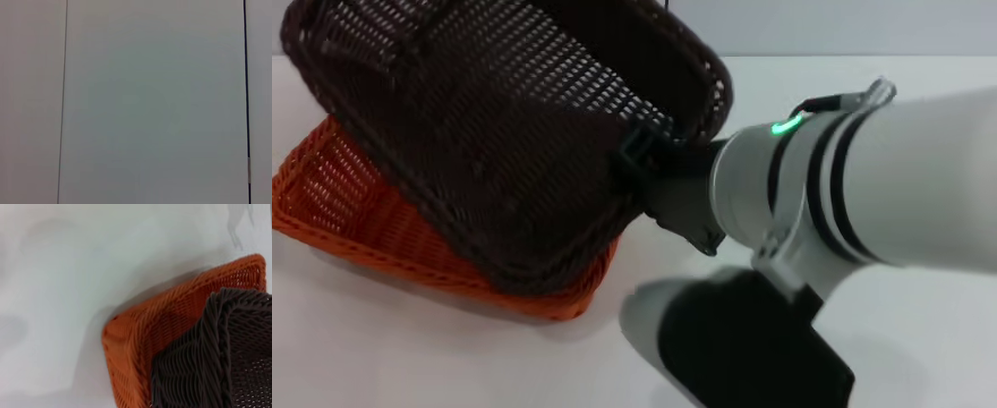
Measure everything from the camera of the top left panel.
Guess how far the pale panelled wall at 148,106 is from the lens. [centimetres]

49.2 cm

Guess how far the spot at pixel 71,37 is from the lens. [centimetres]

55.5 cm

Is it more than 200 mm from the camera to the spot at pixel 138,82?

yep

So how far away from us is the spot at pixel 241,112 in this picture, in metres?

0.445 m

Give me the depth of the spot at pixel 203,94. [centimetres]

46.5 cm

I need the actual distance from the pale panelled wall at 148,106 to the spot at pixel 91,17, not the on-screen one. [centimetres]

22.5 cm

